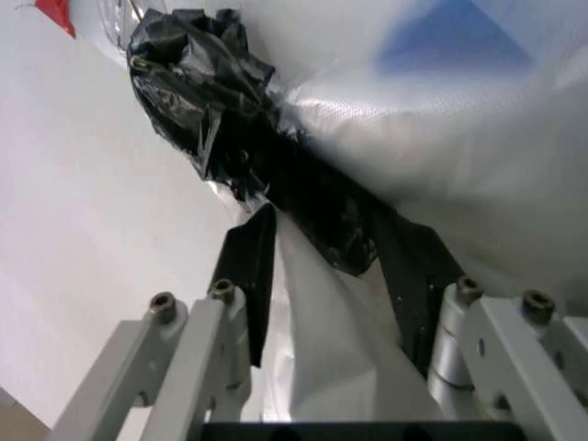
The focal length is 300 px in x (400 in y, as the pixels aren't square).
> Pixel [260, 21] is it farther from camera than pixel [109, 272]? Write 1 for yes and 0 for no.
0
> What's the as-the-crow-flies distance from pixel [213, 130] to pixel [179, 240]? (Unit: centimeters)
10.8 centimetres or so.
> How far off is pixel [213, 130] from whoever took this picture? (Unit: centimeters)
It's 11.0 centimetres away.
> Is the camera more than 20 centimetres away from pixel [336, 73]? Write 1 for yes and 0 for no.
0
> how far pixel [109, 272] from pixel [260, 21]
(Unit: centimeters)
Looks like 22.2 centimetres.
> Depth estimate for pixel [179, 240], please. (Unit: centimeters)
The camera is 20.2 centimetres from pixel [179, 240].
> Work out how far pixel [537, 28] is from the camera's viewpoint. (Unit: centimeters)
It's about 8.7 centimetres away.
